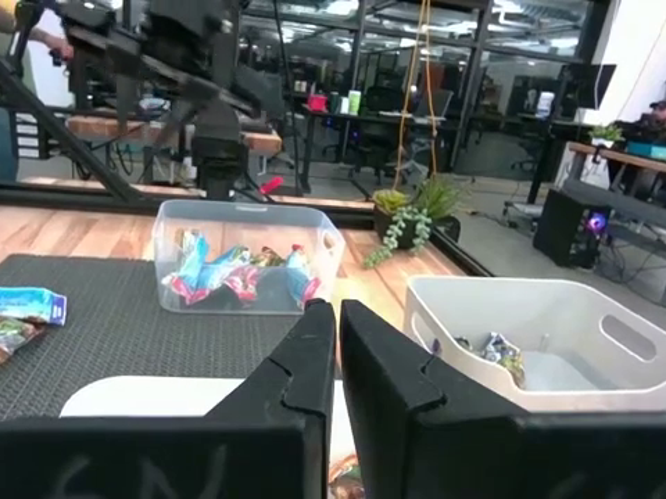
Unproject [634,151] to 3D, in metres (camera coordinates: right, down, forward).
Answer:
(1.733, -0.564, 2.700)

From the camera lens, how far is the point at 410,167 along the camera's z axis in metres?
4.30

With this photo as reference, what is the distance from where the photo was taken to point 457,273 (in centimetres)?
65.4

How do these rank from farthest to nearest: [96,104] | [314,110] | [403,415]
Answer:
[314,110], [96,104], [403,415]

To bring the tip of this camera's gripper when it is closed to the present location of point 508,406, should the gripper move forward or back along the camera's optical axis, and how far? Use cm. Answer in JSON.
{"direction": "back", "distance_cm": 4.9}

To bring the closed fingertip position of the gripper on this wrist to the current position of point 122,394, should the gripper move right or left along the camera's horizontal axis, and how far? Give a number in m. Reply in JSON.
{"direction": "left", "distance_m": 0.111}

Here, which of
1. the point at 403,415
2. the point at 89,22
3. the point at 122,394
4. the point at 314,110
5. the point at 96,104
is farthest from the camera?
the point at 314,110

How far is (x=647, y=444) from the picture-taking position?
37 mm

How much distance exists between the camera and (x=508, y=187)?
454.4cm

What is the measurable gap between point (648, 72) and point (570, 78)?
783mm

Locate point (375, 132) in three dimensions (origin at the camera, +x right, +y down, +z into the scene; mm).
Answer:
(371, -1051, 4080)

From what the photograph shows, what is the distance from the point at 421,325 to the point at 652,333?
0.626ft

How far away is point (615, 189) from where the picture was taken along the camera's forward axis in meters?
3.25

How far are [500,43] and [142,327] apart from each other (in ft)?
14.73

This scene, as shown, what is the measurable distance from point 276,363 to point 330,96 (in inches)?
155.66

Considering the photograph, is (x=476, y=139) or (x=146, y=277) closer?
(x=146, y=277)

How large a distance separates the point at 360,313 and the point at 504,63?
184.34 inches

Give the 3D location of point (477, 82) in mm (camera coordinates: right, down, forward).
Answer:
(1317, -1530, 4207)

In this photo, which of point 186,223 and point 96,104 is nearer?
point 186,223

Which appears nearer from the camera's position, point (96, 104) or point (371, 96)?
point (96, 104)

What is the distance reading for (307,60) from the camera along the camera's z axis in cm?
394.9

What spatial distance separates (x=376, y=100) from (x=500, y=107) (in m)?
1.19

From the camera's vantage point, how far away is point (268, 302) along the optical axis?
1.544ft

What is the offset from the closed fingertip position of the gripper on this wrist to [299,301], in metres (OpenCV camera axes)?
(-0.040, 0.037, 0.371)

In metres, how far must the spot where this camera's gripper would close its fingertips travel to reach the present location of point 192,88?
0.35

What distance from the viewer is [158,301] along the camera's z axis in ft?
1.52

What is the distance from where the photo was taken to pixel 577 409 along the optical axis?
0.32 meters
